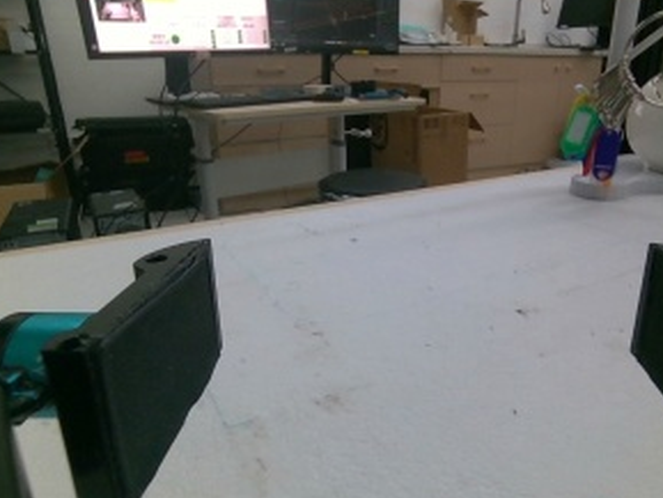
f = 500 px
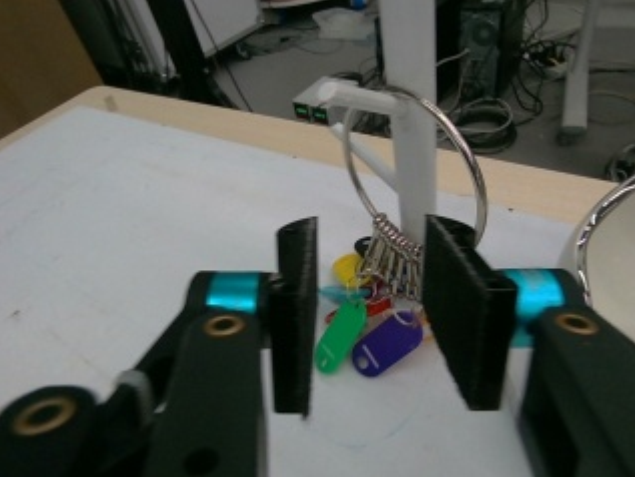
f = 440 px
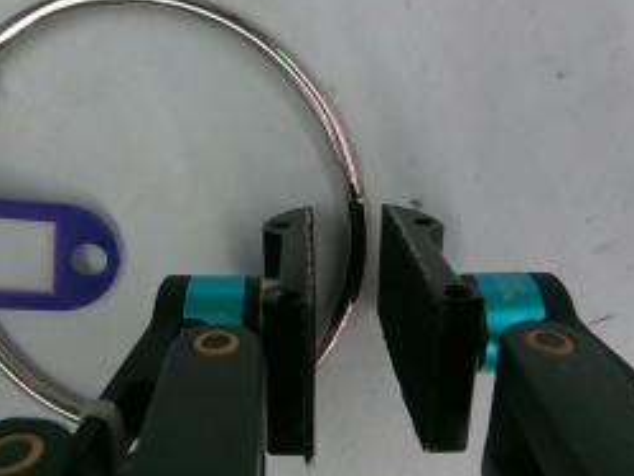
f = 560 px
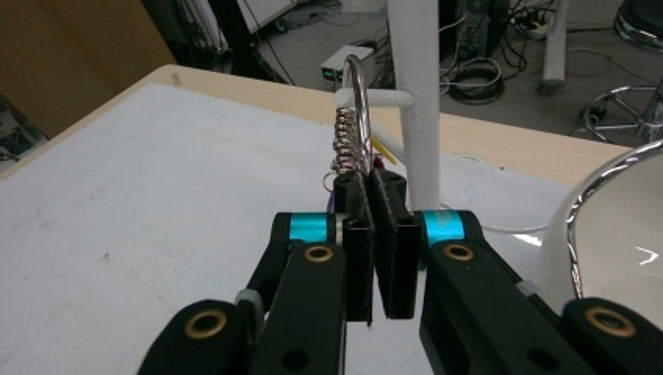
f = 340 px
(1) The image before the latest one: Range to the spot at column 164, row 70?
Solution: 10cm.
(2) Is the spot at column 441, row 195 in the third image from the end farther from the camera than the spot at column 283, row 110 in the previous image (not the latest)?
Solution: Yes.
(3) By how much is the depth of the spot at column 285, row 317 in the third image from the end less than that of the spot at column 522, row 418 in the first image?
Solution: 13cm.
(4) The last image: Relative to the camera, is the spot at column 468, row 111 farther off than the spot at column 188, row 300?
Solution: Yes.
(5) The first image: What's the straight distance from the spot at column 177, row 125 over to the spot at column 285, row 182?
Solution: 46cm.
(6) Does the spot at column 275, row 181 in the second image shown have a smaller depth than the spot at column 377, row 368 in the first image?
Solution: No.
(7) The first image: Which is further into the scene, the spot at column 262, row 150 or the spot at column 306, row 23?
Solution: The spot at column 262, row 150.
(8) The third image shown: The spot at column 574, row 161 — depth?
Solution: 11cm.
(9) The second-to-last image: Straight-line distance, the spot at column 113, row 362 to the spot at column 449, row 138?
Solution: 8cm.
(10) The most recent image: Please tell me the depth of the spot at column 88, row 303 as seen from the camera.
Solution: 30cm.
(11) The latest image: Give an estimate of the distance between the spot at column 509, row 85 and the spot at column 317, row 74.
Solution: 91cm.
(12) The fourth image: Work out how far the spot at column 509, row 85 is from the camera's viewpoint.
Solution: 146cm.
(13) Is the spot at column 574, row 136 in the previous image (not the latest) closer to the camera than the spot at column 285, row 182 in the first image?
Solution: Yes.
